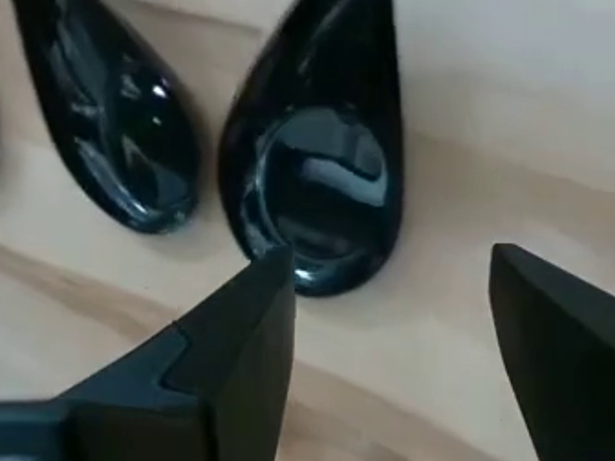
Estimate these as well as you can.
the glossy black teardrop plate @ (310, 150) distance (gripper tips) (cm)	4.0
